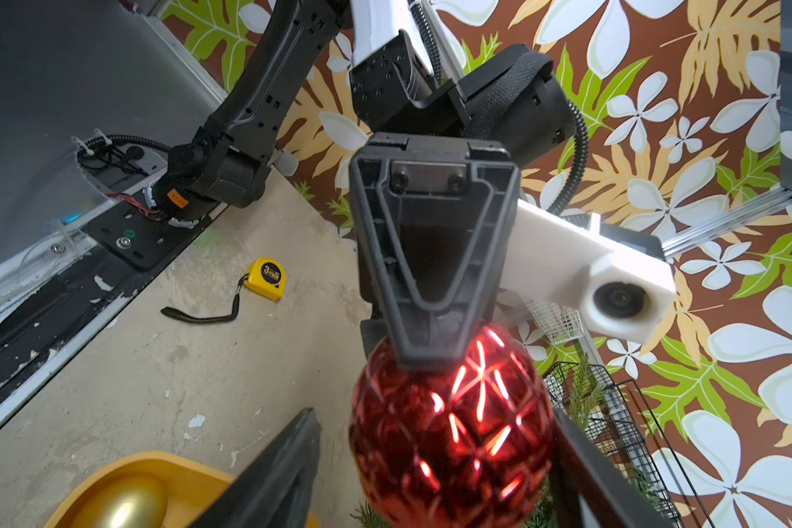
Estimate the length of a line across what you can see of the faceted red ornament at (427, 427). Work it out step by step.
Physical size: about 5.0 cm
Endpoints: (349, 427), (552, 427)
Size in the image = 552 - 349 = 203 px
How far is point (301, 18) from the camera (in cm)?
35.3
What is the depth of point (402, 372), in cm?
7.7
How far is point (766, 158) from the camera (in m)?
0.70
